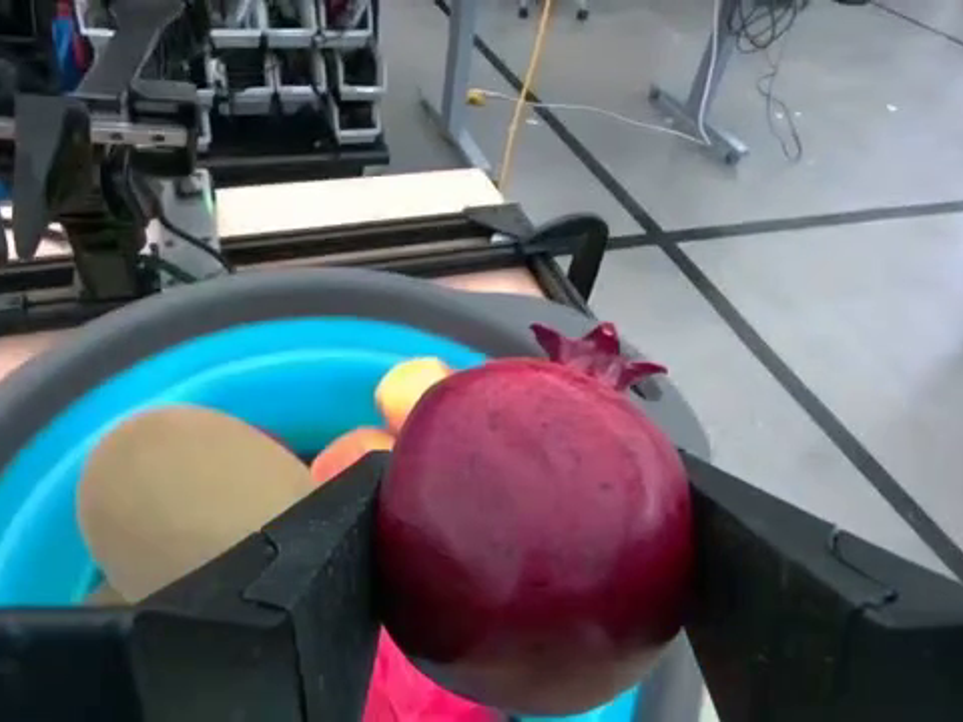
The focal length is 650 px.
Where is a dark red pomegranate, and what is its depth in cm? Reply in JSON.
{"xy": [536, 542], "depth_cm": 7.7}
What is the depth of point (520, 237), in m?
0.624
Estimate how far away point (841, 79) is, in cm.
342.4
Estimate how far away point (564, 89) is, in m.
2.964
